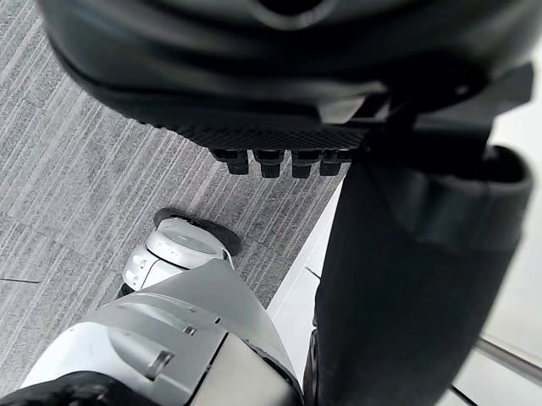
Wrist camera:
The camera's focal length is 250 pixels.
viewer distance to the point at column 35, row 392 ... 6.1 cm
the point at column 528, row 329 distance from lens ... 12.9 cm
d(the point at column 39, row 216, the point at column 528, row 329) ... 79.1 cm
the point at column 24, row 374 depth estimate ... 56.2 cm
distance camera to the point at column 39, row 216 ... 55.6 cm
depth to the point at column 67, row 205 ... 56.2 cm
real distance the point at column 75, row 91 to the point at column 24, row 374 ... 65.3 cm
